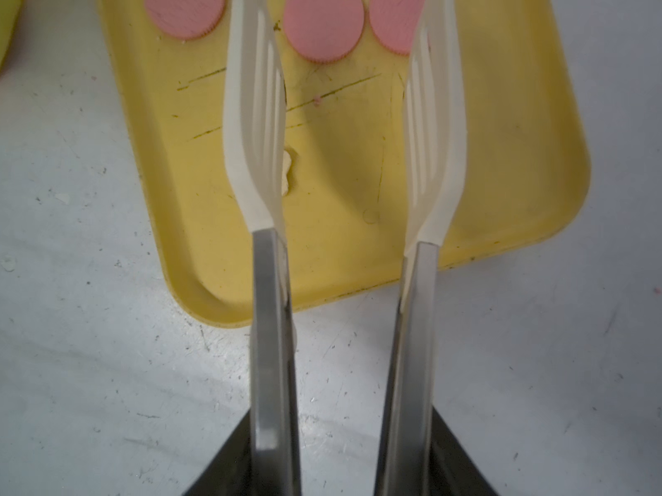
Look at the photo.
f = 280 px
How far forward is the yellow tray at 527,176, measured from the fingertips along where the gripper points? Around 0.087 m.
What left/right and up/down correction puts the pink cookie at 323,25 dead ahead of the jaws? Left: 0.011 m / up: 0.121 m.
On which side, left or right, of the fingers is the yellow tray? Right.
In gripper-forward terms, how far away is the pink cookie at 323,25 from the tips? Around 0.119 m.
